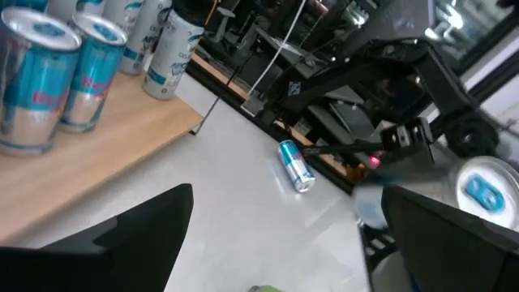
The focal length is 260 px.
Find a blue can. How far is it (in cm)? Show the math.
Pixel: (297, 165)
Opposite edges: (283, 141), (308, 190)
Size in the image = √((308 − 283)² + (190 − 141)²) = 55 px
True size ≈ 14.3 cm
Distance from the camera = focal length × true size ÷ size in the image = 260 × 14.3 ÷ 55 = 67.6 cm
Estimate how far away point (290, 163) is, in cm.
65.2
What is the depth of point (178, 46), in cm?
42.1
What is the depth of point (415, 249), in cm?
8.6
